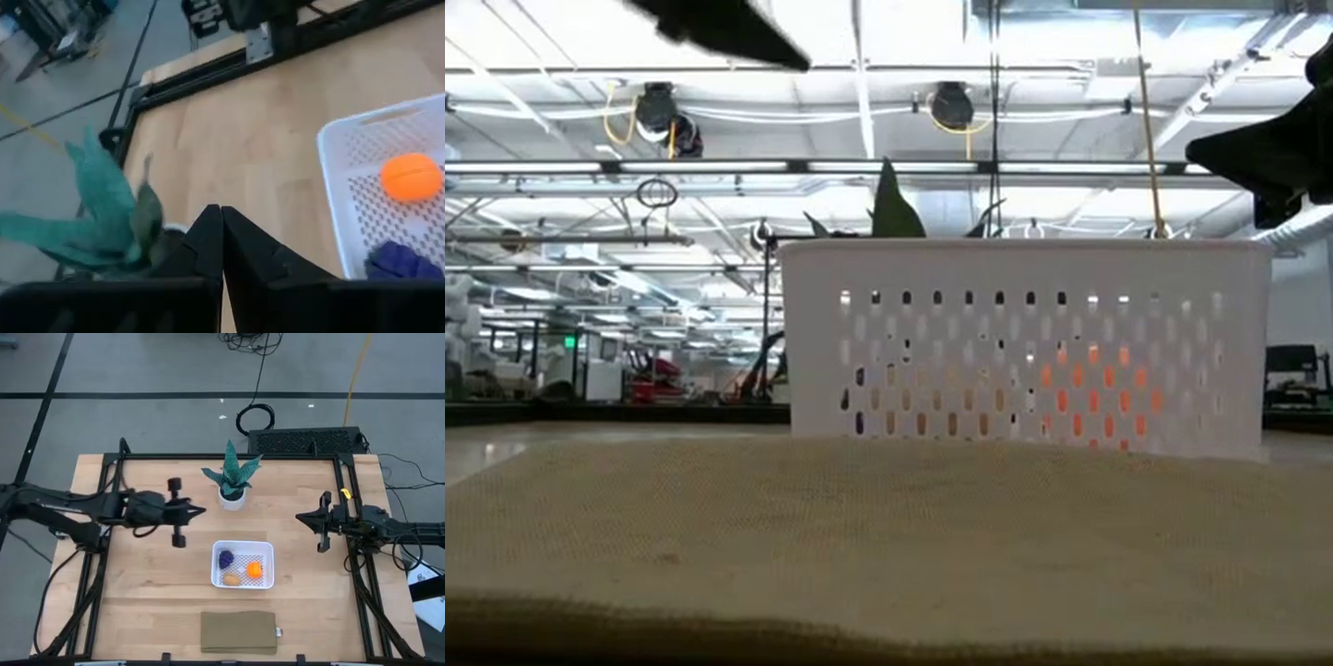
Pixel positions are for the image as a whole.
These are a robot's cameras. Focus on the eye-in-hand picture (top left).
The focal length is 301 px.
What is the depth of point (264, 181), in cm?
42.8
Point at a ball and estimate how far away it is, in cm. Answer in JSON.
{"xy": [411, 176], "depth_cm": 29.5}
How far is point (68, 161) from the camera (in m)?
2.398
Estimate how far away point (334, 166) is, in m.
0.371
